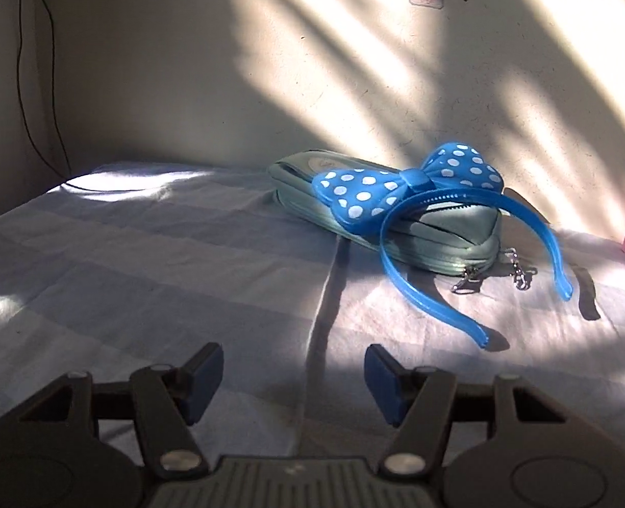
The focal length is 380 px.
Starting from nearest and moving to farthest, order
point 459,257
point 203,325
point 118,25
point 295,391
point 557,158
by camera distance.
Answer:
point 295,391
point 203,325
point 459,257
point 557,158
point 118,25

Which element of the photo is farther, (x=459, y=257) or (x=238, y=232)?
(x=238, y=232)

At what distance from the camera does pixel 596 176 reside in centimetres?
32.7

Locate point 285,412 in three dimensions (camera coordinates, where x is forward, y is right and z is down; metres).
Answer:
(0.159, -0.011, 0.071)

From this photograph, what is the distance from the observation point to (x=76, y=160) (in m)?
0.519

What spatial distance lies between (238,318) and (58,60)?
0.533 metres

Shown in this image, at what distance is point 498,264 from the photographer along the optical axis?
0.899ft

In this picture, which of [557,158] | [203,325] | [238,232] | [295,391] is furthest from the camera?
[557,158]

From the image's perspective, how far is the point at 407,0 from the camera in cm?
30.5

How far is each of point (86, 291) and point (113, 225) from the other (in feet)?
0.347

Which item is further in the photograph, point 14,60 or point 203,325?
point 14,60

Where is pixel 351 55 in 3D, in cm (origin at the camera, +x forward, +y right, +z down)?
(35.3, 4.2, -20.4)

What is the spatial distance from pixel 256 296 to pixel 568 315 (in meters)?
0.215

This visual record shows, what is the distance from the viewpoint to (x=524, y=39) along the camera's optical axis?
288 mm

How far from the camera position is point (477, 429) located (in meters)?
0.143

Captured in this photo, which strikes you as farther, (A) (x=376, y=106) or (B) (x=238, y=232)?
(A) (x=376, y=106)

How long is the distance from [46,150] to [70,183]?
0.187m

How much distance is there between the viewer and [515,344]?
7.72 inches

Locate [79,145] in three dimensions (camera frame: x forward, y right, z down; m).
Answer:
(0.505, -0.368, -0.176)

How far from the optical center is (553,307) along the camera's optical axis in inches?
8.94

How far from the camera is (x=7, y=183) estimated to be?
451 mm

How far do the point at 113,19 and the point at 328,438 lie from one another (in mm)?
535
